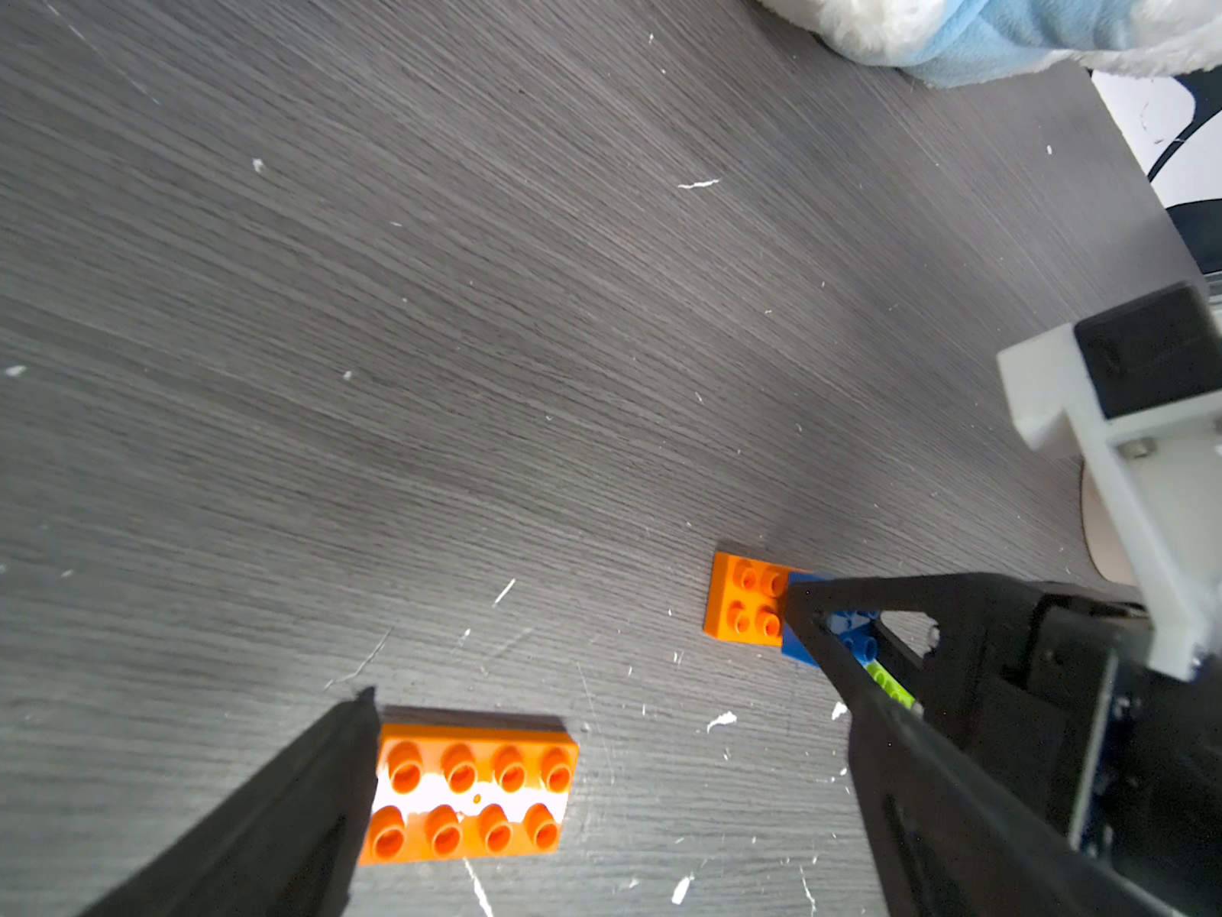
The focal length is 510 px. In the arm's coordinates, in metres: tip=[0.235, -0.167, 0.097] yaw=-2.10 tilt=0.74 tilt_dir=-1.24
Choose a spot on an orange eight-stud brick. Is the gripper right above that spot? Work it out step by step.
Orange eight-stud brick: pixel (470, 795)
Spot straight below the gripper: (472, 628)
Error right in the picture ~ -0.003 m
Error up in the picture ~ -0.045 m
Picture right, in the arm's axes = (cos(yaw), sin(yaw)) = (cos(-2.10), sin(-2.10)) = (-0.505, -0.863)
Picture up, in the arm's axes = (-sin(yaw), cos(yaw)) = (0.863, -0.505)
Move = error right * picture right + error up * picture up = -0.003 * (-0.505, -0.863) + (-0.045) * (0.863, -0.505) = (-0.037, 0.025) m
Goal = tip + move = (0.235, -0.167) + (-0.037, 0.025) = (0.198, -0.142) m
Length of the move = sqrt((-0.037)**2 + 0.025**2) = 0.045 m
Lined up (within 0.02 m)? 0.045 >= 0.02, so no
